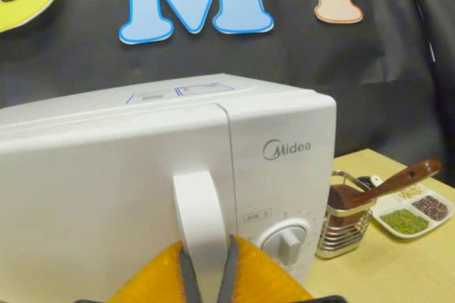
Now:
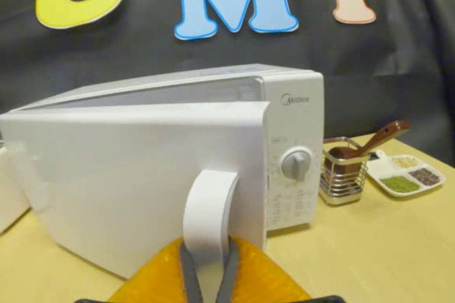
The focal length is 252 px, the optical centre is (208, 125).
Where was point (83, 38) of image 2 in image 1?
[14, 45]
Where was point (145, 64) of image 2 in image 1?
[84, 76]
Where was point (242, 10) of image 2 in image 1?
[205, 7]
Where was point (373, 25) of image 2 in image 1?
[358, 25]
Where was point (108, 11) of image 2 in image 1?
[39, 12]
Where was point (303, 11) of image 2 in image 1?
[279, 8]
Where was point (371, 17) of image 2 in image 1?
[357, 15]
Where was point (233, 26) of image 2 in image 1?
[193, 26]
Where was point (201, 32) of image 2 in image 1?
[152, 35]
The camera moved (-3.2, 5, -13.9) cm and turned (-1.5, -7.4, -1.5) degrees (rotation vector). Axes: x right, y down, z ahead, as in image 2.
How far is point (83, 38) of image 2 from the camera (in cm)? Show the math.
Match in image 1: (14, 45)
Lens distortion: too large to triangulate
Depth by eye ≈ 60.9 cm
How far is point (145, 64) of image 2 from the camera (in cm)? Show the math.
Match in image 1: (84, 76)
Lens distortion: too large to triangulate
Depth by eye ≈ 66.5 cm
